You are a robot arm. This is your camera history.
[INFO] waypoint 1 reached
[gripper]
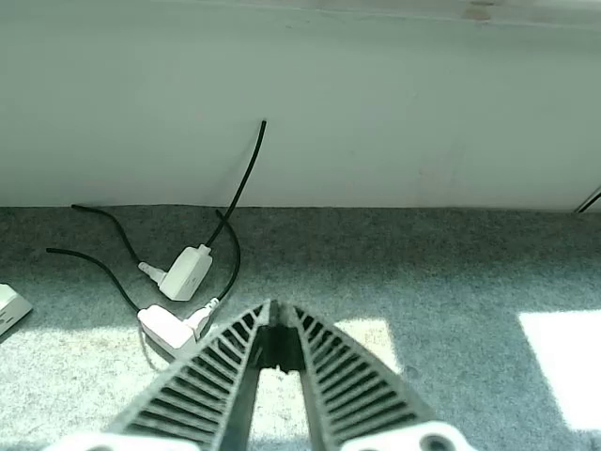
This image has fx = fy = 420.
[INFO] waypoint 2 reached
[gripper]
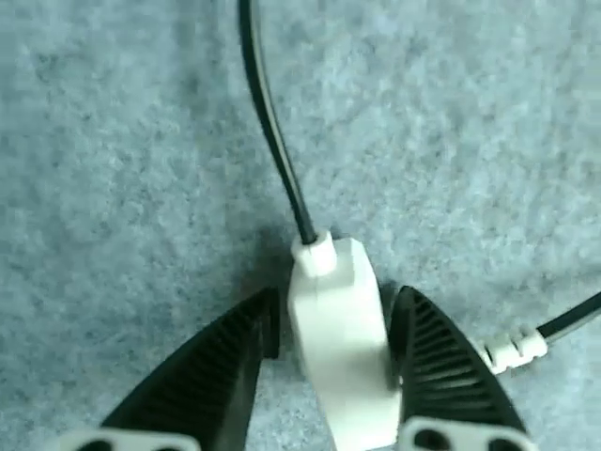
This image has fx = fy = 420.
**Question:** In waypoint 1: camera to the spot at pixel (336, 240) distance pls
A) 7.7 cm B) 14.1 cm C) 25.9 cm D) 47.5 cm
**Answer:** D

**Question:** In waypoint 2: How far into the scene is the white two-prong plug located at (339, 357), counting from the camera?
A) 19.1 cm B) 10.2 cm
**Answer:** B

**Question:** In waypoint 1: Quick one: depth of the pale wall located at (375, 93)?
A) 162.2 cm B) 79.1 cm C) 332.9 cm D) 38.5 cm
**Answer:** D

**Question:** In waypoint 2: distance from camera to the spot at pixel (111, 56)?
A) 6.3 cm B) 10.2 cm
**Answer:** B

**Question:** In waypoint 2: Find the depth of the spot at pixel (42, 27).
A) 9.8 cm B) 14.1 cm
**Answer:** A

